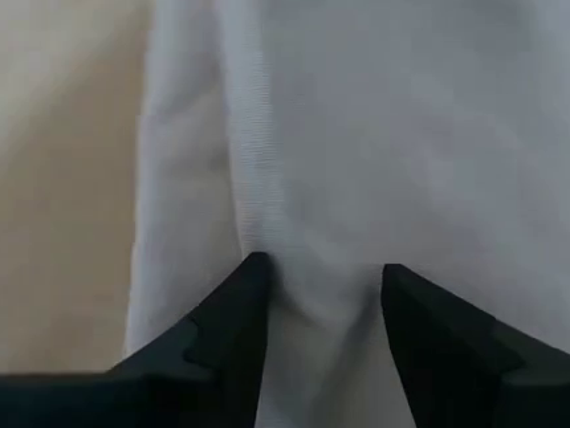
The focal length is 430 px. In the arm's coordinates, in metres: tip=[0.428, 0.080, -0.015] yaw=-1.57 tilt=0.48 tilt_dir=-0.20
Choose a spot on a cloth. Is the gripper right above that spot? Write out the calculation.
Cloth: pixel (397, 119)
Where the gripper would land: (326, 280)
Offset right in the image ~ 0.021 m
Offset up in the image ~ 0.044 m
Image right, in the arm's axes = (cos(yaw), sin(yaw)) = (cos(-1.57), sin(-1.57)) = (0.001, -1.000)
Image up, in the arm's axes = (-sin(yaw), cos(yaw)) = (1.000, 0.001)
Move = offset right * image right + offset up * image up = 0.021 * (0.001, -1.000) + 0.044 * (1.000, 0.001) = (0.044, -0.021) m
New position = tip + move = (0.428, 0.080) + (0.044, -0.021) = (0.472, 0.059) m
Length of the move = sqrt(0.044**2 + (-0.021)**2) = 0.049 m
Lined up (within 0.02 m)? 0.049 >= 0.02, so no
